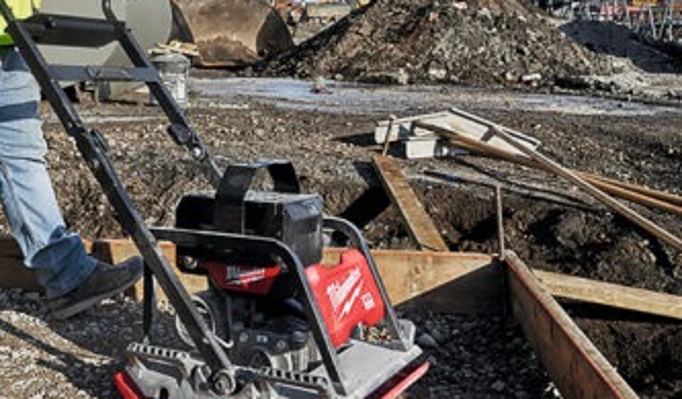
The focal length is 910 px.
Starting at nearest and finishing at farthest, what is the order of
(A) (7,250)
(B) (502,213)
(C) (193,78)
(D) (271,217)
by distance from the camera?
(D) (271,217) < (A) (7,250) < (B) (502,213) < (C) (193,78)

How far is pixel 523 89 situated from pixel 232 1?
305 inches

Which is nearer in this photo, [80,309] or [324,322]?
[324,322]

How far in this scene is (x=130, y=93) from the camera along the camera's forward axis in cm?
935

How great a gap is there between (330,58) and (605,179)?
11522mm

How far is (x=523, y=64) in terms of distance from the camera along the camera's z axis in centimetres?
1572

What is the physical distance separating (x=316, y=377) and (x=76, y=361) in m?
1.02

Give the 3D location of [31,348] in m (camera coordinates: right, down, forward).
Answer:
(-1.08, 0.52, 3.20)

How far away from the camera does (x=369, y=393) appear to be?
257 cm

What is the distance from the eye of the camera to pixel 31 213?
336 centimetres

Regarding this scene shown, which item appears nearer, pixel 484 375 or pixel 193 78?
pixel 484 375

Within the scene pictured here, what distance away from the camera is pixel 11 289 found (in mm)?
3831

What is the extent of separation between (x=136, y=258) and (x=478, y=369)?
52.8 inches

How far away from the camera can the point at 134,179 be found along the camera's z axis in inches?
215

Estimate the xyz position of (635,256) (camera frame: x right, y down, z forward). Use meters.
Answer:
(1.42, 0.27, 4.45)

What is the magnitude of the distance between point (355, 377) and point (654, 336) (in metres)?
1.62

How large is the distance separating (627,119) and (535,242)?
437cm

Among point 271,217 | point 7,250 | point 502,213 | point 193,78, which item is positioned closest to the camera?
point 271,217

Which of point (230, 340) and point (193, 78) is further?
point (193, 78)

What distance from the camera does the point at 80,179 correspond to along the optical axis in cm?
540

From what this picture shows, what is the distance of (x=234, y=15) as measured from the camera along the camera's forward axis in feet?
63.0

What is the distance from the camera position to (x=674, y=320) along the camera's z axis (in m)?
3.72

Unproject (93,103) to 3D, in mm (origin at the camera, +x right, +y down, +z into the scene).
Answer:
(-2540, -991, 9190)
